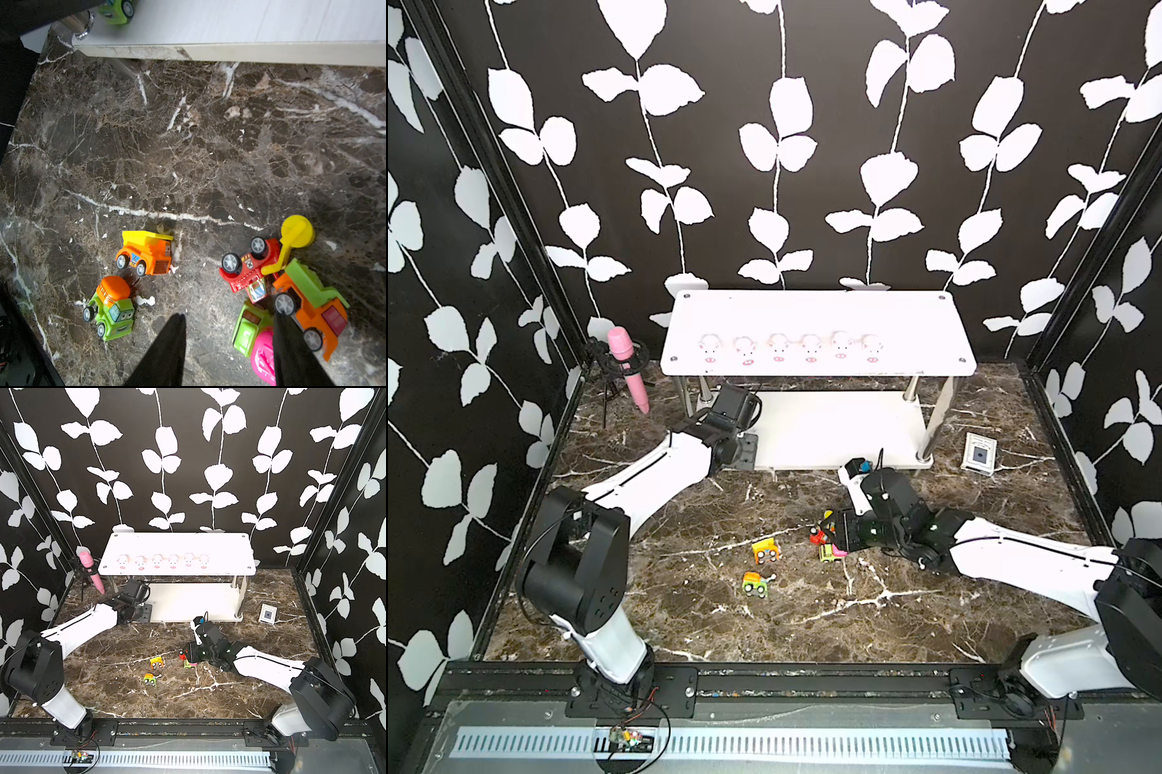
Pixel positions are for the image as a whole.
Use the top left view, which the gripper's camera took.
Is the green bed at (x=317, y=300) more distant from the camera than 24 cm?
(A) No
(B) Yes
(A)
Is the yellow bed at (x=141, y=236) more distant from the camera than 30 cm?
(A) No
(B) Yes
(A)
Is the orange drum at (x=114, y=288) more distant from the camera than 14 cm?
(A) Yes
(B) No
(A)
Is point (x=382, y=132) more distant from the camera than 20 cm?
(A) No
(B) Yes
(A)
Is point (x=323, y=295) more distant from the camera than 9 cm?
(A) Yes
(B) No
(A)
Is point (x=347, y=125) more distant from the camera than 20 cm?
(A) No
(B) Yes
(A)
